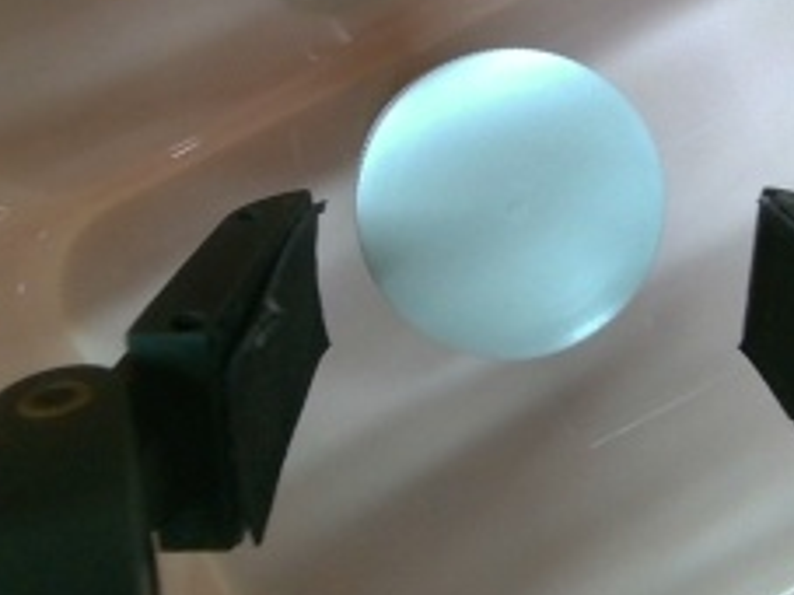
To grasp the pale blue round lid at pixel (x=512, y=201), the gripper must open about 40 mm.
The distance from the camera to the pale blue round lid at pixel (x=512, y=201) is 98 mm.
